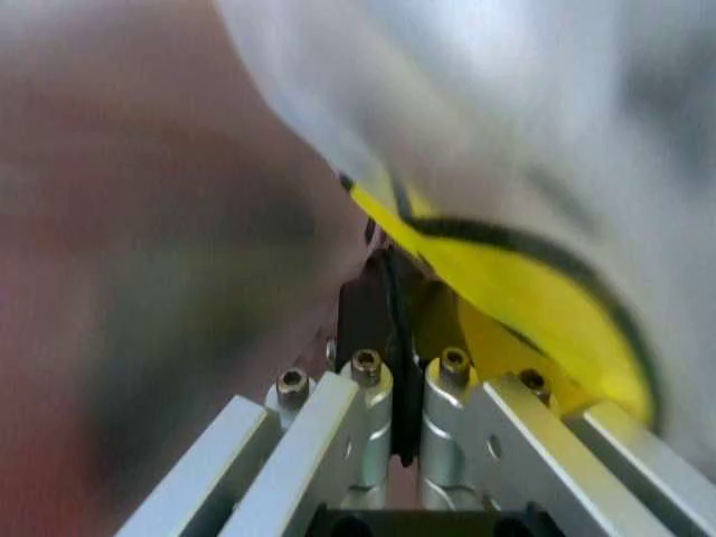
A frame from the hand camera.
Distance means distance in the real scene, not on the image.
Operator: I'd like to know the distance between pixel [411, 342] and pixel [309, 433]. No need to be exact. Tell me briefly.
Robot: About 0.04 meters apart.
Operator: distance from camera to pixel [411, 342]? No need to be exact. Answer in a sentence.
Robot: It's 0.10 meters away.
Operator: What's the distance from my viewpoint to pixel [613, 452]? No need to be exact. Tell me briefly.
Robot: 0.07 meters or so.
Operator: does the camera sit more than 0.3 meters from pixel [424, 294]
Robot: No.
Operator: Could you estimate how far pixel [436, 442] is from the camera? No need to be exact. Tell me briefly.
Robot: Roughly 0.09 meters.
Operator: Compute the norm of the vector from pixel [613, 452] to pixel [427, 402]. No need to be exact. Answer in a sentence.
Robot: My estimate is 0.04 meters.
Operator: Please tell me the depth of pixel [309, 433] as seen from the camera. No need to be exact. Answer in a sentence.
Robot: Its depth is about 0.07 meters.
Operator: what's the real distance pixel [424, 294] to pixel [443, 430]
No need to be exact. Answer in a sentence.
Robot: The distance is about 0.03 meters.
